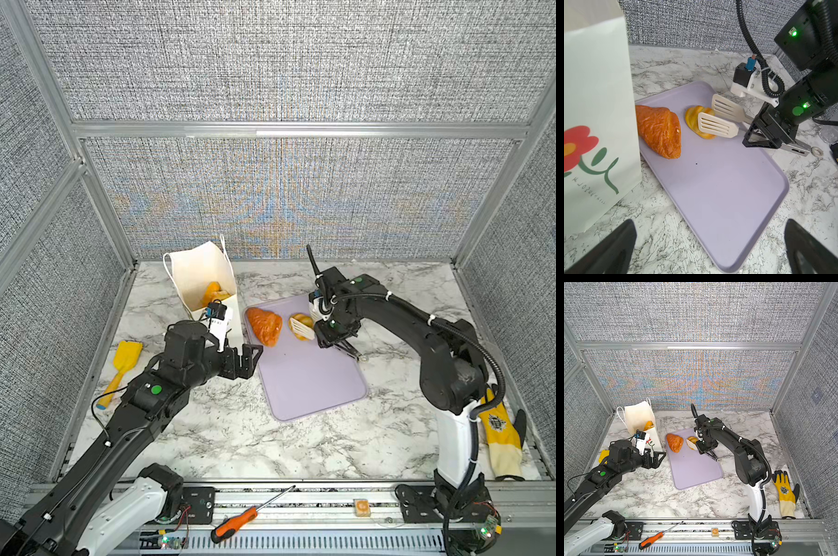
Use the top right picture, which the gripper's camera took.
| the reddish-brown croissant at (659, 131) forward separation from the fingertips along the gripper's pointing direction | 22 centimetres |
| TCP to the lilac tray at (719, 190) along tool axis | 19 centimetres |
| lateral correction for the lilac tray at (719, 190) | Right: 3 centimetres |
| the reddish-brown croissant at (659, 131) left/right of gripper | Left |
